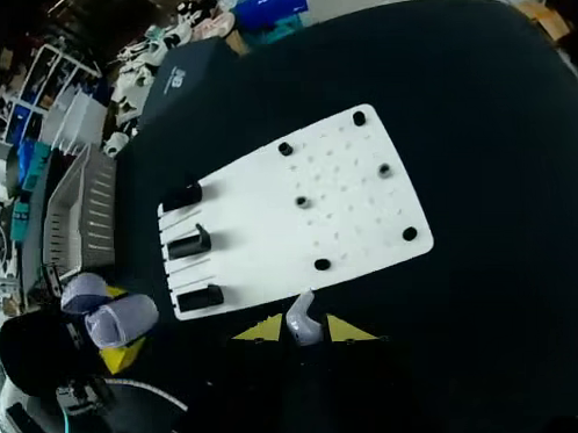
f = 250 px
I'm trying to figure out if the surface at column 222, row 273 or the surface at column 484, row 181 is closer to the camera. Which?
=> Between the surface at column 484, row 181 and the surface at column 222, row 273, the nearer to the camera turns out to be the surface at column 484, row 181.
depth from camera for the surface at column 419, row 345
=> From where the picture was taken, the surface at column 419, row 345 is about 7.0 in away.
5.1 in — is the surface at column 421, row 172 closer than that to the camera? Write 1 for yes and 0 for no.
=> 0
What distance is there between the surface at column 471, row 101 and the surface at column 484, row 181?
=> The segment joining the surface at column 471, row 101 and the surface at column 484, row 181 has a length of 3.7 in.
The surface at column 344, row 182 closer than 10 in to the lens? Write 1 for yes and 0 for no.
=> 1
